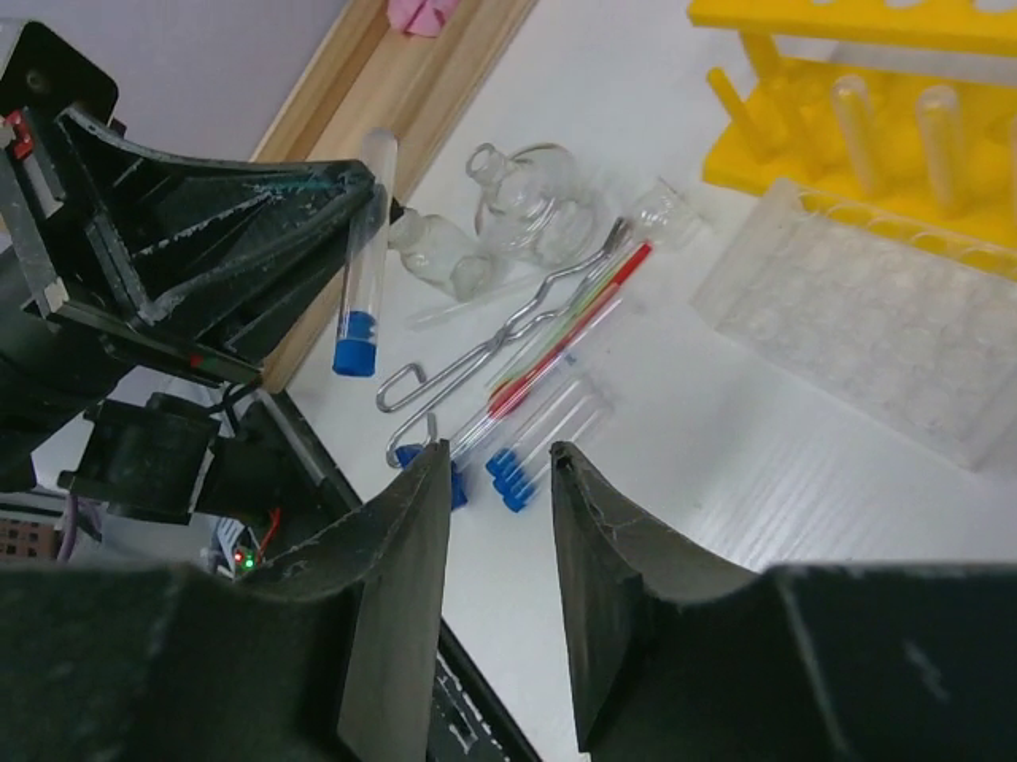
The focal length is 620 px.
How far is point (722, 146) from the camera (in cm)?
34.9
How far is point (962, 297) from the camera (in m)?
0.26
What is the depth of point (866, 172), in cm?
27.3
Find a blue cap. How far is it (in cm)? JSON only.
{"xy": [355, 356], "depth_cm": 18.7}
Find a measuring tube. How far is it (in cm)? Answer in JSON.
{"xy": [369, 226], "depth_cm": 19.6}
